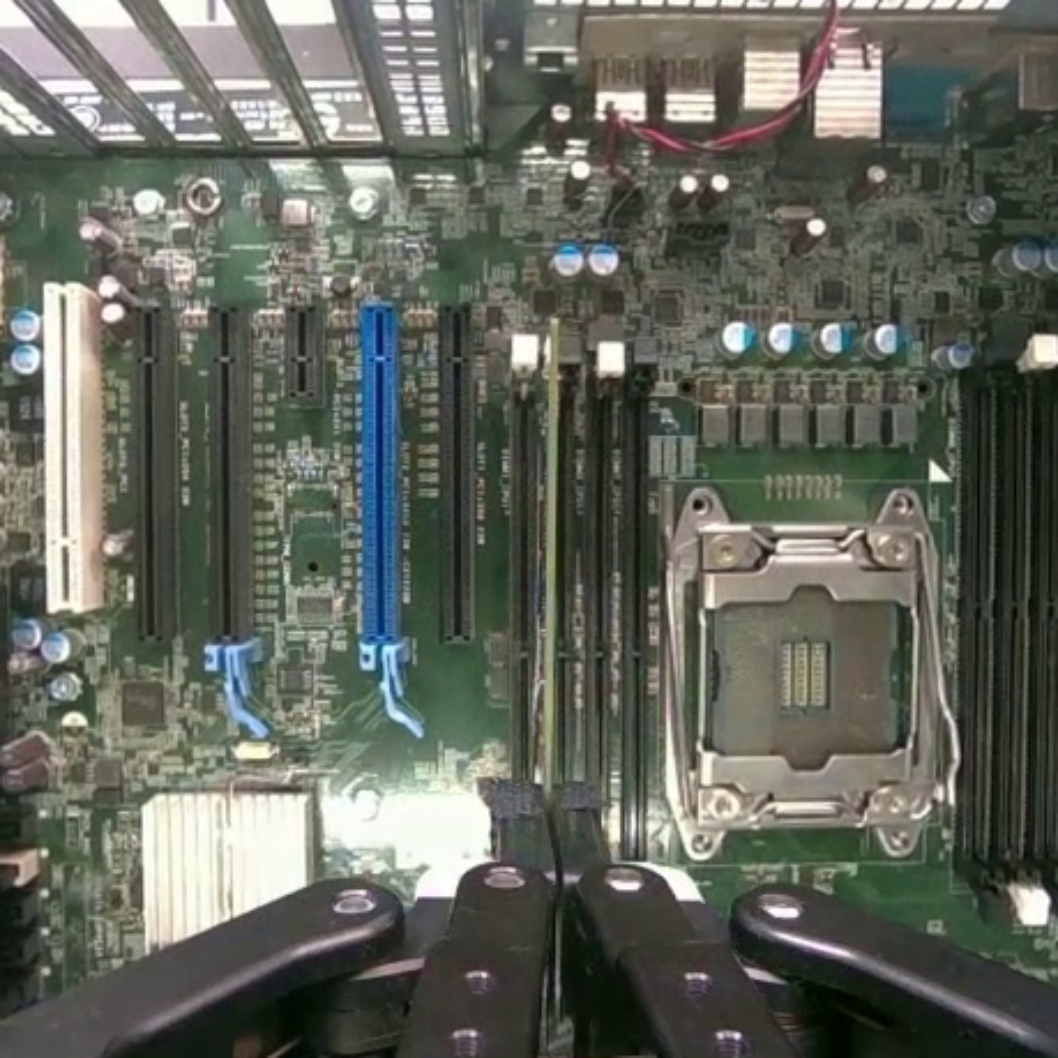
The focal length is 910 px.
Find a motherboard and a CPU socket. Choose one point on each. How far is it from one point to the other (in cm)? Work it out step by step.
Motherboard: at (413, 492), depth ≈ 25.0 cm
CPU socket: at (810, 718), depth ≈ 25.0 cm
Gap in the image plane ≈ 12.6 cm
Depth gap = 25.0 - 25.0 = 0.0 cm
Distance = sqrt(gap in the image plane^2 + depth gap^2) = sqrt(12.6^2 + 0.0^2) = 12.6 cm
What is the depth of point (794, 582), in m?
0.245
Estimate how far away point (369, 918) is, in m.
0.096
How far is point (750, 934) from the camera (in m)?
0.097
